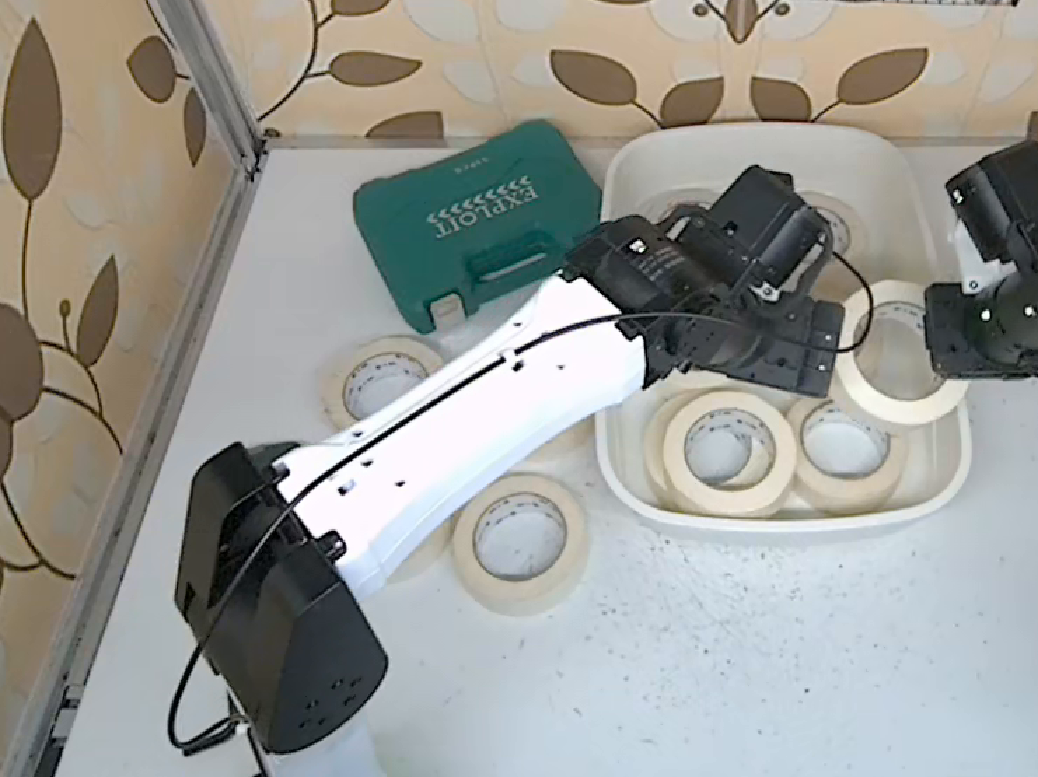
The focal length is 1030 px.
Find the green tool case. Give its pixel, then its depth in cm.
(451, 231), 108.5 cm
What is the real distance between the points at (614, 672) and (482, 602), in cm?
12.8
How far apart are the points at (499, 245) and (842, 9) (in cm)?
45.2
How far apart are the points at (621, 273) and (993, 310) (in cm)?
27.8
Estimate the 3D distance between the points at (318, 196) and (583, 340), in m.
0.795
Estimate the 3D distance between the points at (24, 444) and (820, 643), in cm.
69.0
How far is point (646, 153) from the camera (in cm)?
111.3
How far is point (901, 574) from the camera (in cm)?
90.4
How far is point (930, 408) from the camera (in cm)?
79.1
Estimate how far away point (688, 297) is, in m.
0.531
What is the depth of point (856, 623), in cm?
87.6
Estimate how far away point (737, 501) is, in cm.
88.6
